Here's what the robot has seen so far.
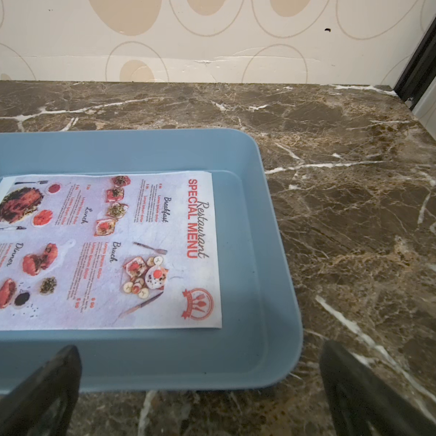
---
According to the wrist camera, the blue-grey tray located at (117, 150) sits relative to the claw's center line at 1.4 inches up.
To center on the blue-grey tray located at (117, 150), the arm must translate left.
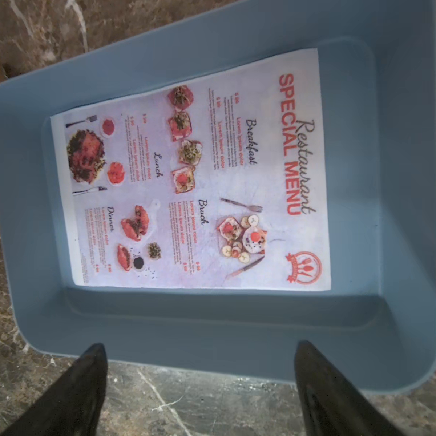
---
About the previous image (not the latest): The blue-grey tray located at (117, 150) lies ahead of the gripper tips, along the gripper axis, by 6.7 inches.
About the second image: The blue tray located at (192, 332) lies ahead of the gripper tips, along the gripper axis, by 2.4 inches.
